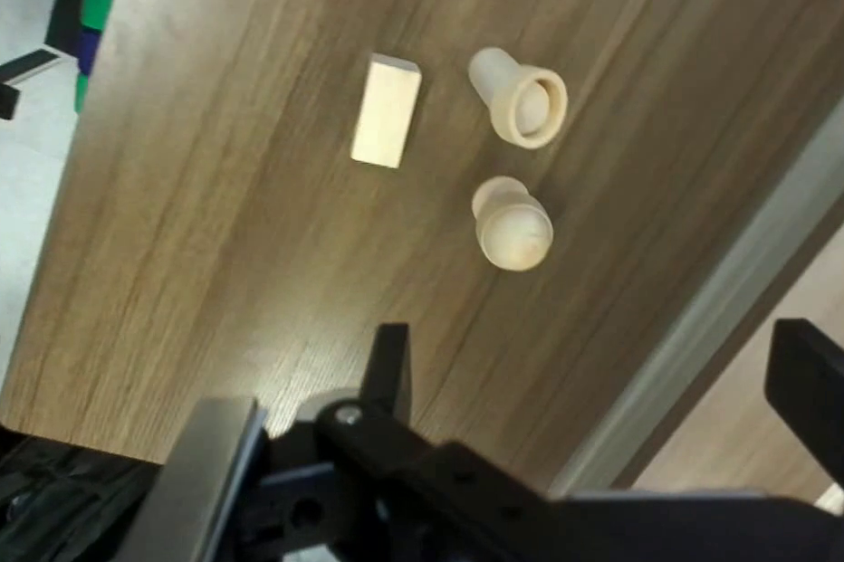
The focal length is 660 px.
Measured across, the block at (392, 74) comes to 3.0 cm.
